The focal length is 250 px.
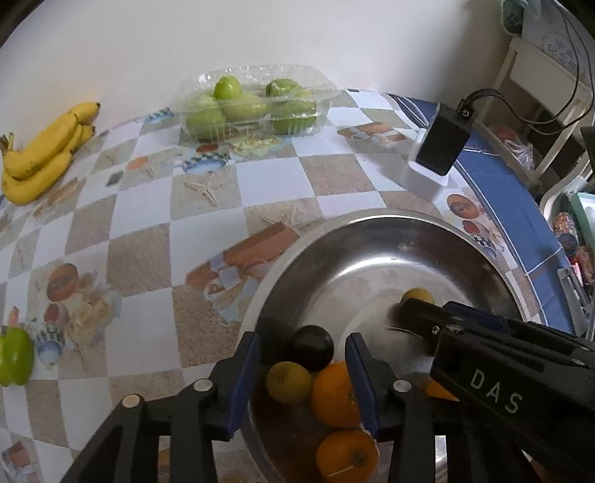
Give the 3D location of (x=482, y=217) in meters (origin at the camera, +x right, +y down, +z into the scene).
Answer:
(0.228, -0.038, 0.247)

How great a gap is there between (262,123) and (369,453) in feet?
1.012

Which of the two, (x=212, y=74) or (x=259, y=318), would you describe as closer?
(x=259, y=318)

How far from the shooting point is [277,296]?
0.485ft

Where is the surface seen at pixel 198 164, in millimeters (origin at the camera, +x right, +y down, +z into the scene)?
(-105, -85, 244)

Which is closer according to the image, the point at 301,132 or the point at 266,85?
the point at 301,132

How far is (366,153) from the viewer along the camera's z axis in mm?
278

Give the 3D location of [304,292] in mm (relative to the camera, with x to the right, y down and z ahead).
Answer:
(5, 35, 167)

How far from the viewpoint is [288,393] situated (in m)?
0.116

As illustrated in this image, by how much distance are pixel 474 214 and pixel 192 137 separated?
358 millimetres

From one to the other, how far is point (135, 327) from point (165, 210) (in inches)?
4.28

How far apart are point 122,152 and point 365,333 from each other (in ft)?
1.168

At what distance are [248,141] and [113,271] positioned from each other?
19.8cm

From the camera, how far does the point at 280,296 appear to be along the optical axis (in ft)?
0.490

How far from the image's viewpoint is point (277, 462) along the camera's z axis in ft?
0.304

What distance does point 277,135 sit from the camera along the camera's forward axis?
0.280m

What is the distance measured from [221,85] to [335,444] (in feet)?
1.282

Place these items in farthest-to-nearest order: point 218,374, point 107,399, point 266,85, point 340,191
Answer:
point 266,85 → point 340,191 → point 107,399 → point 218,374

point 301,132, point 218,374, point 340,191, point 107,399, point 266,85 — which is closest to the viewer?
point 218,374

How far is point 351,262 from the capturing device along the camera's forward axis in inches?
7.32

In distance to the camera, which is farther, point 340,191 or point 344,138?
point 344,138

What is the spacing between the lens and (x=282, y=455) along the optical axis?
10.0 cm

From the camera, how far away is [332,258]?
0.580 feet
